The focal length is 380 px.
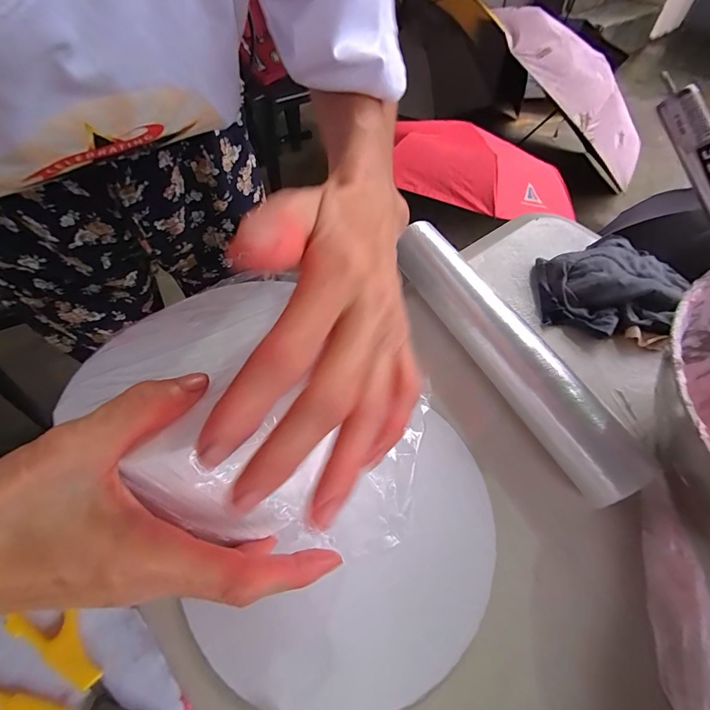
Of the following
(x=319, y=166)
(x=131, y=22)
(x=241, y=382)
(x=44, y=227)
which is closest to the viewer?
(x=241, y=382)

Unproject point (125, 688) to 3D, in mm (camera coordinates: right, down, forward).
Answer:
(-119, 173, 194)

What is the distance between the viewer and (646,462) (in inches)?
8.43

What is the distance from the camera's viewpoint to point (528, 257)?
37.6 centimetres

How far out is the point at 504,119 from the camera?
6.203 feet

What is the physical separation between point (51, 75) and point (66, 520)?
0.184 metres

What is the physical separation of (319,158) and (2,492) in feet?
6.525

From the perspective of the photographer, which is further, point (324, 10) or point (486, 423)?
point (486, 423)

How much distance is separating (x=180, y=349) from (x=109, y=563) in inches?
4.32

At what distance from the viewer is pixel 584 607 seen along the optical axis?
214mm

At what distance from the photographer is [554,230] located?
1.283ft

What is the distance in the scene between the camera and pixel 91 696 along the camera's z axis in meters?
0.190

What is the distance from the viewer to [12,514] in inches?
5.00

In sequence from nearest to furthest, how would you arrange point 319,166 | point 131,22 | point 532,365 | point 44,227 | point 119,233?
1. point 131,22
2. point 532,365
3. point 44,227
4. point 119,233
5. point 319,166

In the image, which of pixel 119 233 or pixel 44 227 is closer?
pixel 44 227

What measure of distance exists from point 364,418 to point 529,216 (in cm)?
37.5

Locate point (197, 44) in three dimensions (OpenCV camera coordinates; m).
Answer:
(-0.085, -0.169, 0.207)

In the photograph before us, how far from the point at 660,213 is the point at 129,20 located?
153.7 centimetres

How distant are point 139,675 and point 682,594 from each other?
295mm

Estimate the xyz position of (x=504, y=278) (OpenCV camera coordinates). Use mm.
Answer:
(145, -73, 361)

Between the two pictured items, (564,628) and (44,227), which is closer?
(564,628)

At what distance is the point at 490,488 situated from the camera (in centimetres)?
25.0

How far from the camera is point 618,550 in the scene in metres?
0.229
